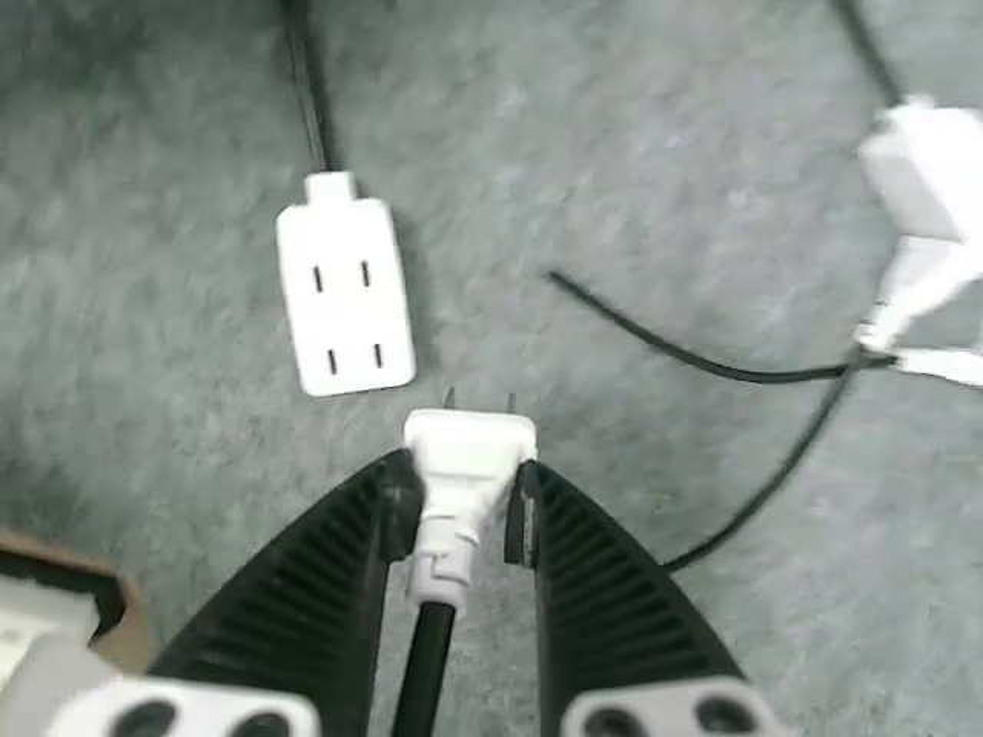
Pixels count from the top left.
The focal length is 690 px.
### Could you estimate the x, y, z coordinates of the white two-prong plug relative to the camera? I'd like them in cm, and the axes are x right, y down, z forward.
(-0.7, 1.4, 12.5)

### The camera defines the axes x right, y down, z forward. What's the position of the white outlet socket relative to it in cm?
(-4.1, -1.8, 17.7)

